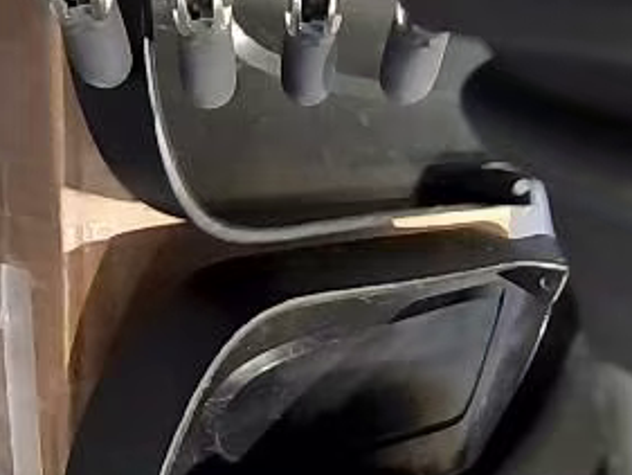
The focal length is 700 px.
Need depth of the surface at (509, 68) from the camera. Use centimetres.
It's 6.7 centimetres away.
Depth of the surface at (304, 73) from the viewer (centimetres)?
Depth: 17.7 centimetres.
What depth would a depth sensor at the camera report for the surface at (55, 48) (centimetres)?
Maybe 17.2 centimetres.
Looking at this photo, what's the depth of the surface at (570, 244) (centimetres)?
The surface at (570, 244) sits about 6.8 centimetres away.
